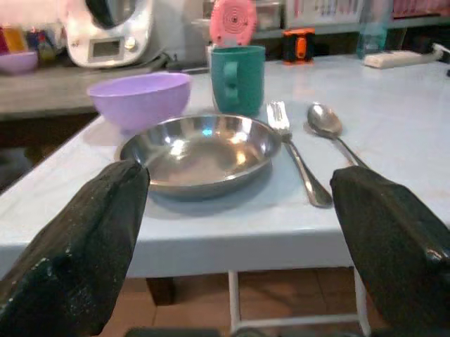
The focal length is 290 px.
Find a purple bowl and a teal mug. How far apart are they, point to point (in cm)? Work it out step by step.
Purple bowl: pixel (140, 98), depth ≈ 34.0 cm
Teal mug: pixel (238, 78), depth ≈ 37.0 cm
Offset across the image ≈ 12.2 cm
Depth offset = 37.0 − 34.0 = 3.0 cm
Total distance = √(offset across the image² + depth offset²) = √(12.2² + 3.0²) = 12.6 cm
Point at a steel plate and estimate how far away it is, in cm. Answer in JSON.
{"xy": [200, 154], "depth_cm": 31.8}
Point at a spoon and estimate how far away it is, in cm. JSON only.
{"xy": [326, 127], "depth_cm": 34.2}
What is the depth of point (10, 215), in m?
0.248
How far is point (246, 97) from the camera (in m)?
0.384
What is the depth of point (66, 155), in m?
0.360
